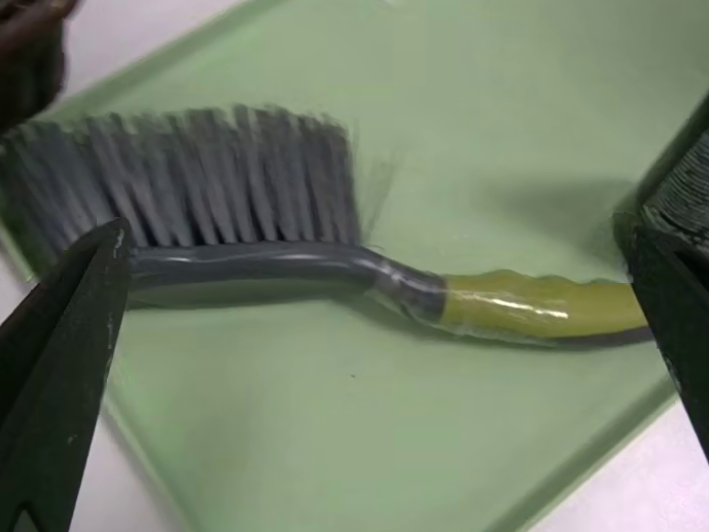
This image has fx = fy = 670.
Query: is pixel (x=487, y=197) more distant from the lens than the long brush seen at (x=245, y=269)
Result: yep
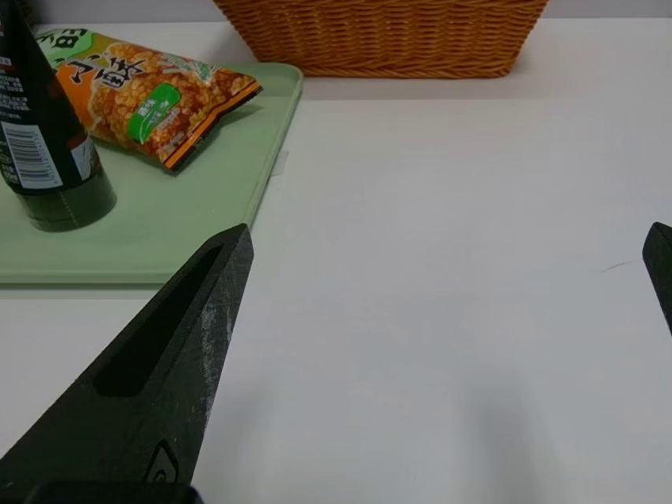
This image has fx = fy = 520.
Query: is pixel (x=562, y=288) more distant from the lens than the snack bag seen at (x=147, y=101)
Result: nope
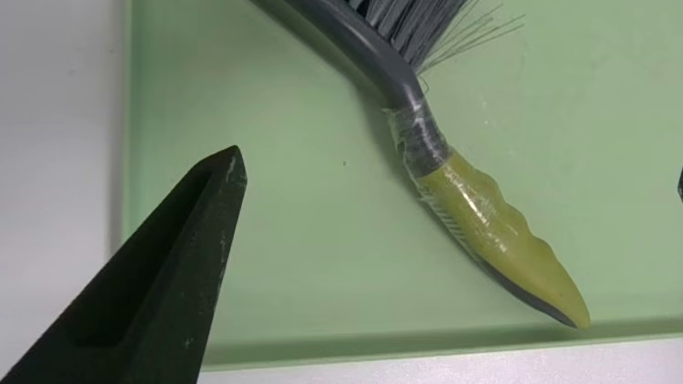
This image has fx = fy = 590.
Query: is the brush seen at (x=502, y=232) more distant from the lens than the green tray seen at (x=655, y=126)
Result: nope
